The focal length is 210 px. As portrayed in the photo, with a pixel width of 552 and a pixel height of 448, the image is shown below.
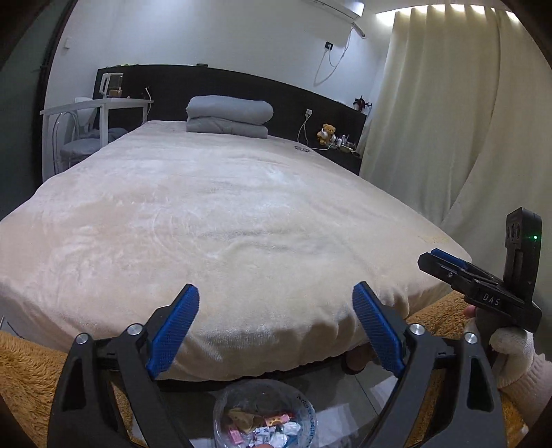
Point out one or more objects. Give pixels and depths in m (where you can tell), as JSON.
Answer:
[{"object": "cream blanket", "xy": [224, 224], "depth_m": 0.380}, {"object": "white desk", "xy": [104, 119]}, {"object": "clear plastic bag", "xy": [266, 420]}, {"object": "curtain", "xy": [449, 121]}, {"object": "folded grey blanket", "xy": [229, 117], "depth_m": 1.437}]

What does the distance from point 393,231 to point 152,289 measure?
634 millimetres

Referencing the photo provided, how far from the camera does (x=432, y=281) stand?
16.62 inches

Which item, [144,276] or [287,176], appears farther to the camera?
[287,176]

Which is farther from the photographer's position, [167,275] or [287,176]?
[287,176]

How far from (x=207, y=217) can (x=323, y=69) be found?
2.371 metres

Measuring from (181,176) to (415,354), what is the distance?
0.531 metres

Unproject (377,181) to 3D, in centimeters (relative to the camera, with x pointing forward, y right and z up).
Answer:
(195.2, 100.9, 49.1)

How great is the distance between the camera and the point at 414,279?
399 mm

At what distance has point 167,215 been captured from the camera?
351 mm

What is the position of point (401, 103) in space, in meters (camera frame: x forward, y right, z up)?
(1.554, 1.209, 1.238)

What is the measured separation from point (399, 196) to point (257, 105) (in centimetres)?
142.3

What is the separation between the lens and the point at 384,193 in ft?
3.477

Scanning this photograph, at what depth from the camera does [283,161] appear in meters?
0.849

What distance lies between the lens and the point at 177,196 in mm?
413

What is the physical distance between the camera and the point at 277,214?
44.0cm

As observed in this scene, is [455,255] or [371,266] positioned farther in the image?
[455,255]

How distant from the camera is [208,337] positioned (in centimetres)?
21.4
